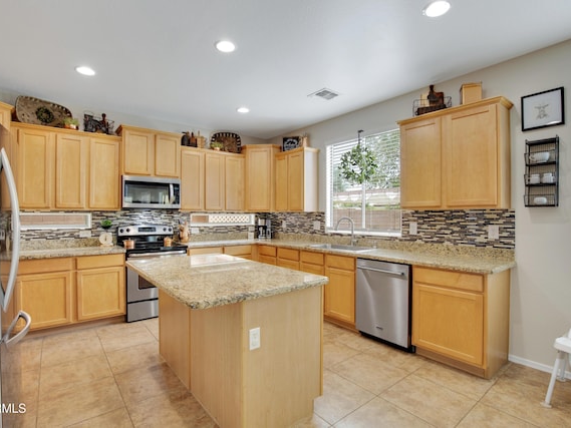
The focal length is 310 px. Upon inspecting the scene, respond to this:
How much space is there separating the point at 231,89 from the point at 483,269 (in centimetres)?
300

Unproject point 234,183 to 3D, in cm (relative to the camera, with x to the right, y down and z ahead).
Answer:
(-85, -50, 505)

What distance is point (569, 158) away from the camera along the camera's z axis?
8.31ft

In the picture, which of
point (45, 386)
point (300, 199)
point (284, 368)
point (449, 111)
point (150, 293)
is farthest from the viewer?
point (300, 199)

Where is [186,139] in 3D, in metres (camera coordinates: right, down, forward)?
(-1.52, -1.13, 4.62)

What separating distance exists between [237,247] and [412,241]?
97.2 inches

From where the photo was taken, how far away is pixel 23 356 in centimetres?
280

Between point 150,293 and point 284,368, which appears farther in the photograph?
point 150,293

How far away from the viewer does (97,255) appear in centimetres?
352

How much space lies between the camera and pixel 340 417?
6.59ft

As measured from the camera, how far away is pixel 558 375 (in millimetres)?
2425

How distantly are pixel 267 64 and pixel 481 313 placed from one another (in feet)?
9.23

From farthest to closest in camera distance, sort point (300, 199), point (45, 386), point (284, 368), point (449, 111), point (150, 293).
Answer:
point (300, 199) > point (150, 293) > point (449, 111) > point (45, 386) > point (284, 368)

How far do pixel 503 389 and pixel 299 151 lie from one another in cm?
355

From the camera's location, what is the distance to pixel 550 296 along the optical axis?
8.62ft

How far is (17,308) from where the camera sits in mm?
1683

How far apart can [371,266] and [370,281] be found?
0.53ft

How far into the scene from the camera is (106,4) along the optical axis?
6.55ft

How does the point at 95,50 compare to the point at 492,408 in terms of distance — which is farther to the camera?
the point at 95,50

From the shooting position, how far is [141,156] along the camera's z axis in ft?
13.3

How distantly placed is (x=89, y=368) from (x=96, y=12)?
9.24 ft

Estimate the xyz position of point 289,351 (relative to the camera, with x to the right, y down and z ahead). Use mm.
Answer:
(22, 836, 1865)

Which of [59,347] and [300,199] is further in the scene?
[300,199]
